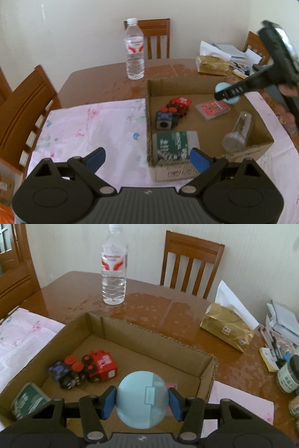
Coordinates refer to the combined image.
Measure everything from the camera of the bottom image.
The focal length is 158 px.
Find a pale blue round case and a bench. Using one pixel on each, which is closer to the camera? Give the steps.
Pale blue round case: at (142, 399), depth ≈ 12.3 cm
Bench: at (152, 308), depth ≈ 40.6 cm
Compare the depths: 12.3 < 40.6
Closer: pale blue round case
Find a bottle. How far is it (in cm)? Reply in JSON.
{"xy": [114, 270], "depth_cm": 32.4}
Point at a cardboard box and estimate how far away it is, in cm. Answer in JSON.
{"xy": [154, 337], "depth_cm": 25.0}
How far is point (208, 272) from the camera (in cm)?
87.0
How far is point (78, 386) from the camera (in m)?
0.24
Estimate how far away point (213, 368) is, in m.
0.21
